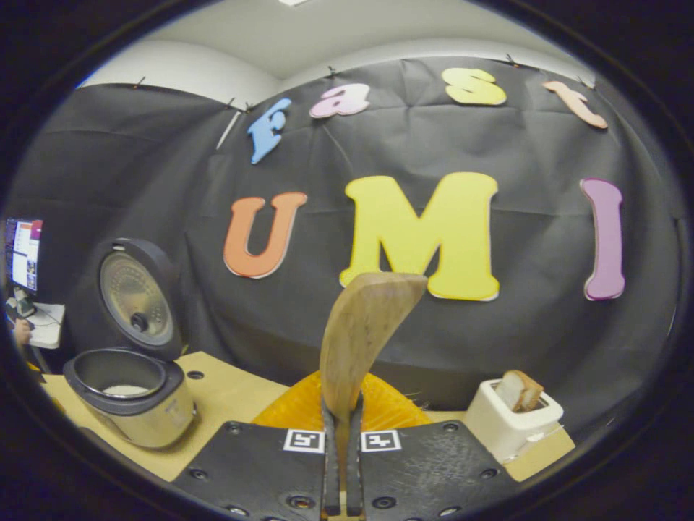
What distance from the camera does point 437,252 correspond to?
458mm

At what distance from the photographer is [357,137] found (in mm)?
618

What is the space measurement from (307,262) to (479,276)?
402mm

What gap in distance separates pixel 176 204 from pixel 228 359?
76.5 cm

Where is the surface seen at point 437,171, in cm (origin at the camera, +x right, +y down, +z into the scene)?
(20.8, -23.8, 49.0)

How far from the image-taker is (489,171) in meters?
0.43

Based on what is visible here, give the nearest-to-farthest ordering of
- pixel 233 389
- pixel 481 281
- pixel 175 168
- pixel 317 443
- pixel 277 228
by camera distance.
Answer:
1. pixel 317 443
2. pixel 481 281
3. pixel 233 389
4. pixel 277 228
5. pixel 175 168

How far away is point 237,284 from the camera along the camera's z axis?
676mm

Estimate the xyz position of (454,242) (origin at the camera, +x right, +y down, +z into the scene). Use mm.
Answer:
(215, -45, 444)

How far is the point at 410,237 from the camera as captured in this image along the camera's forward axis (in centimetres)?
48.9

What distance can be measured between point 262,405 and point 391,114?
96.8 cm

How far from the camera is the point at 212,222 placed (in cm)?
79.4

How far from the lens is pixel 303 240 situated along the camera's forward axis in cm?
61.7

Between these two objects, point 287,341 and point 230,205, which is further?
point 230,205

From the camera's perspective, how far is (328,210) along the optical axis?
0.61 m

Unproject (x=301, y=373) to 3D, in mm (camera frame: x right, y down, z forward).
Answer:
(-119, 333, 552)

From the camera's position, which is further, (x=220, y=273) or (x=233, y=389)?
(x=220, y=273)

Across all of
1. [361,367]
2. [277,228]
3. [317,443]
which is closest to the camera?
[317,443]

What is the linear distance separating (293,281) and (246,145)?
75.8cm

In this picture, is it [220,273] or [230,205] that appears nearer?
[220,273]

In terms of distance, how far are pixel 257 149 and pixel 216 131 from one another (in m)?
0.42

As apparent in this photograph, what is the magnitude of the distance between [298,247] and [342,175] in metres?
0.25

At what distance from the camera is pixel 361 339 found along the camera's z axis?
8.7 cm
